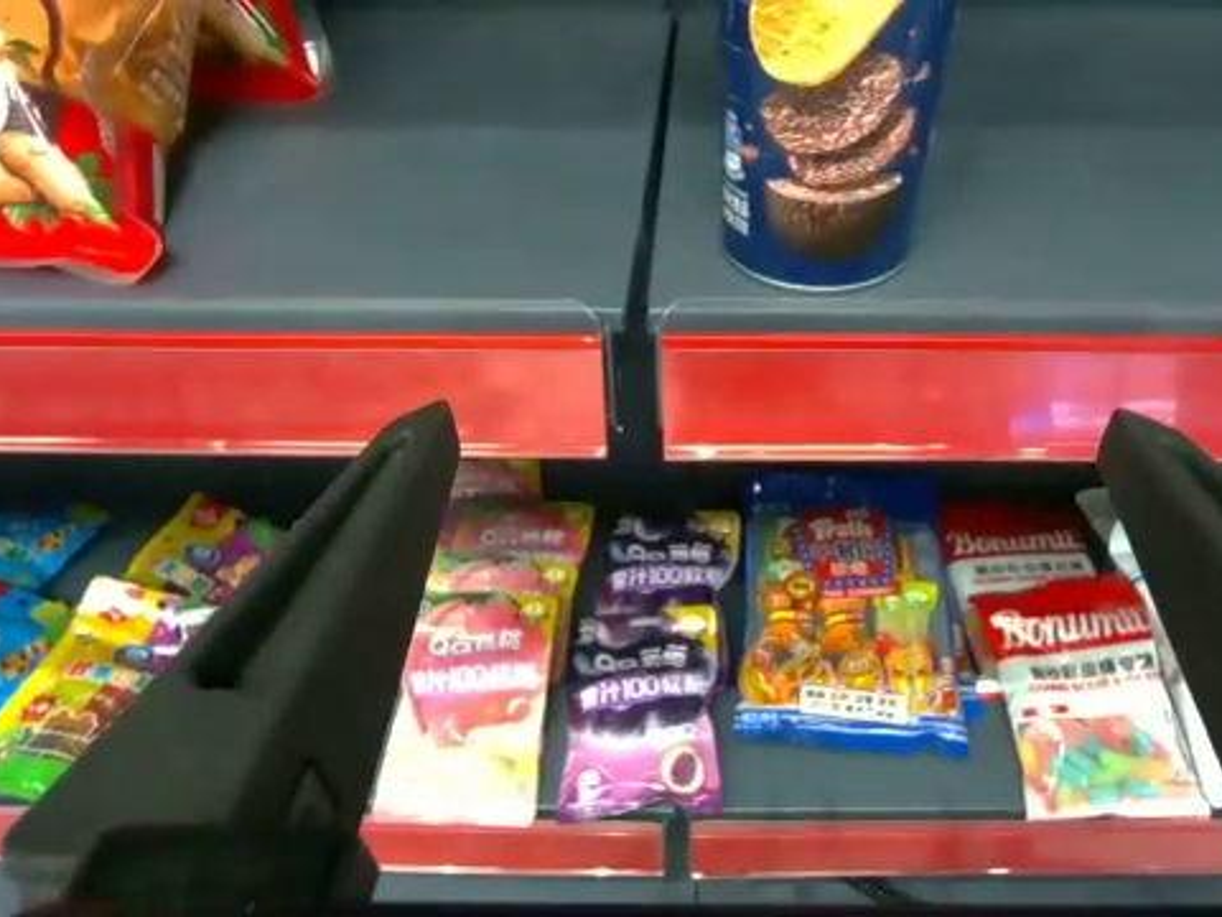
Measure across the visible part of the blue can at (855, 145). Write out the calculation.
Actual size ≈ 6.0 cm
Edges: (724, 145), (927, 145)
Apparent size = 927 - 724 = 203 px
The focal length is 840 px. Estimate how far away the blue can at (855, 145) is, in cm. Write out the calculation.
Depth = focal length * actual size / apparent size = 840 * 6.0 / 203 = 24.8 cm
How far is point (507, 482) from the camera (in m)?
0.73
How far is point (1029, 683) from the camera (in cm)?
59.0
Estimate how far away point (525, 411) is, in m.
0.27
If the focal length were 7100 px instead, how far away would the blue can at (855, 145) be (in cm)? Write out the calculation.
Depth = focal length * actual size / apparent size = 7100 * 6.0 / 203 = 209.9 cm
